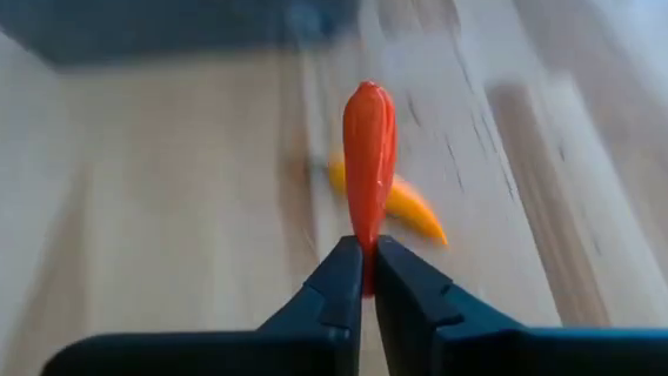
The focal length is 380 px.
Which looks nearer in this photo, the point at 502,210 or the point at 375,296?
the point at 375,296

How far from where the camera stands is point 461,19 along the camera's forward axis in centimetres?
19.8

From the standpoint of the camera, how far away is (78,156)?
0.175 m

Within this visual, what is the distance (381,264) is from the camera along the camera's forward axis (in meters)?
0.090

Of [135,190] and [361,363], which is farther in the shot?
[135,190]

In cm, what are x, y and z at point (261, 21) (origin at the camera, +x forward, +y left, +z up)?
(18.7, 3.5, 8.2)

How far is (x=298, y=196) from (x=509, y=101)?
0.107m

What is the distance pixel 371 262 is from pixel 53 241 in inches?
5.53

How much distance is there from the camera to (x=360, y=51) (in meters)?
0.193

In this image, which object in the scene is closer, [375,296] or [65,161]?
[375,296]

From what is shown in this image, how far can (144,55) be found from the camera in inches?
7.83

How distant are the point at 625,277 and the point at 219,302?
153 mm

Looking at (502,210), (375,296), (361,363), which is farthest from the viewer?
(502,210)

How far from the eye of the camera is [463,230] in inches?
5.98

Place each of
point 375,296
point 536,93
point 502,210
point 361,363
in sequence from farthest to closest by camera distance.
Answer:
point 536,93 → point 502,210 → point 361,363 → point 375,296

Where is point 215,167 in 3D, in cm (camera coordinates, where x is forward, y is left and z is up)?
(16.9, 5.2, 0.9)

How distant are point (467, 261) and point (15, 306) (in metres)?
0.176

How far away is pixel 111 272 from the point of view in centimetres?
15.2

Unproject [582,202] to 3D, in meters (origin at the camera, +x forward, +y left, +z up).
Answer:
(0.154, -0.102, -0.006)

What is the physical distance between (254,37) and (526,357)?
19.3 centimetres

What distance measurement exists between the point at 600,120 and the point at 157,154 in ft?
0.659

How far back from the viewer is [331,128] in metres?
0.175

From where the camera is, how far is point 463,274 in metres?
0.145
